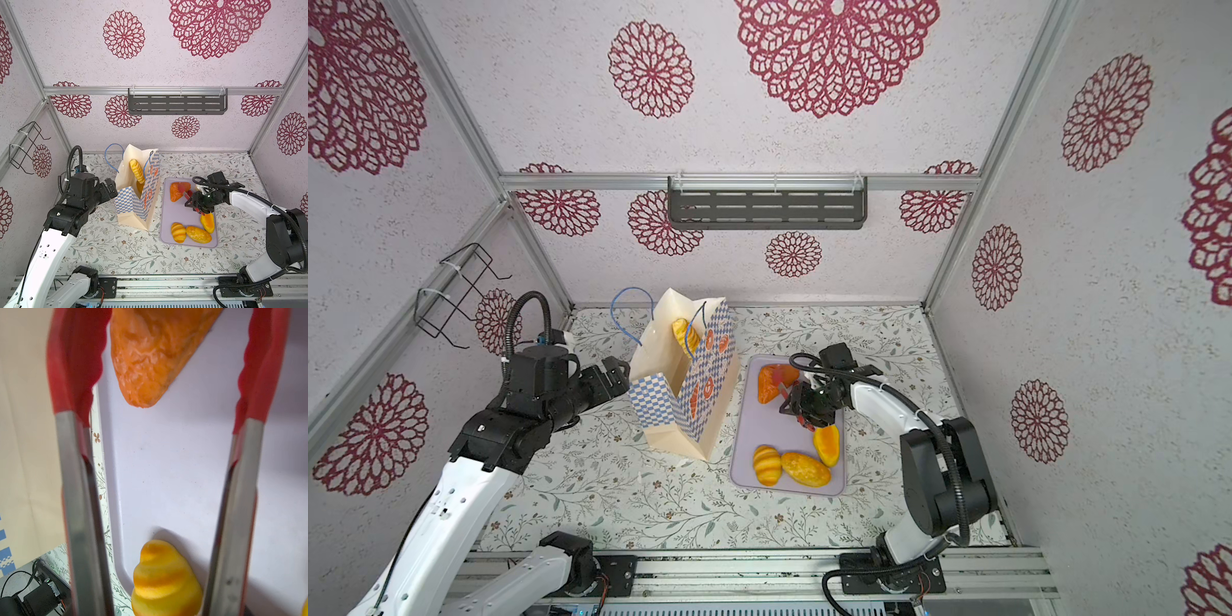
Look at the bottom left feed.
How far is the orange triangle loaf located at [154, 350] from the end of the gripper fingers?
around 118 millimetres
